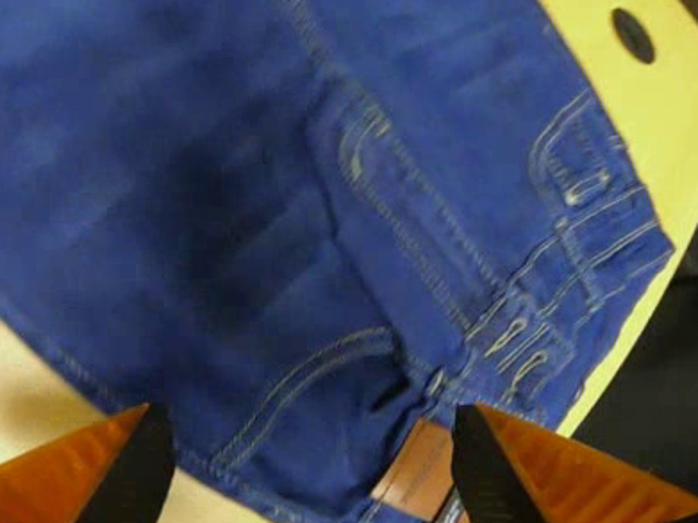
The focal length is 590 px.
Input: Is the spot at (572, 522) less than 70 millimetres from the camera?
Output: nope
Input: hey which is further back, the spot at (18, 61) or the spot at (639, 11)
Output: the spot at (639, 11)
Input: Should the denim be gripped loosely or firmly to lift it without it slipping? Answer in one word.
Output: Firmly
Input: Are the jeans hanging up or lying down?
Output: Lying down
Input: Say the depth of the waist seen at (415, 481). (in mm) A rough figure will do.
Output: 211 millimetres
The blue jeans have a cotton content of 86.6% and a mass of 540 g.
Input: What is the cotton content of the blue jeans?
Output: The blue jeans have a cotton content of 86.6%.
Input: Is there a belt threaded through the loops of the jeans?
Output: No, there isn't
